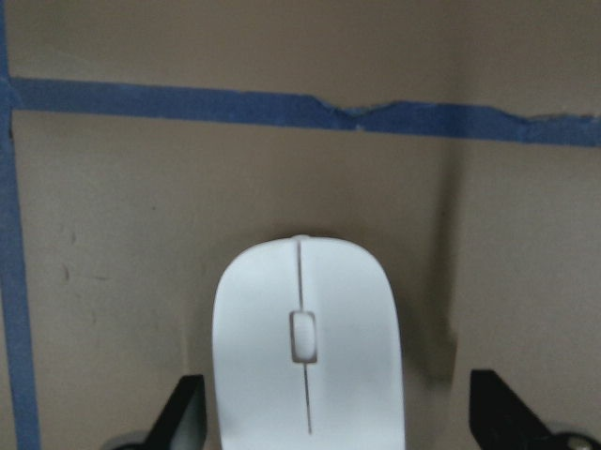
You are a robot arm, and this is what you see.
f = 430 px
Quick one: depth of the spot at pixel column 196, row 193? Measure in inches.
5.6 inches
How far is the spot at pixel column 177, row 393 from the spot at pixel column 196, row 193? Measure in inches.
2.5 inches
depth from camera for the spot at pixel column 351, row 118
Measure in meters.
0.135 meters
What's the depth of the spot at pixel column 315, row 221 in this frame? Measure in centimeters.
14.3 centimeters
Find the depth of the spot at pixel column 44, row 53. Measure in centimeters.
13.6 centimeters
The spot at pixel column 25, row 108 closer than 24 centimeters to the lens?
Yep
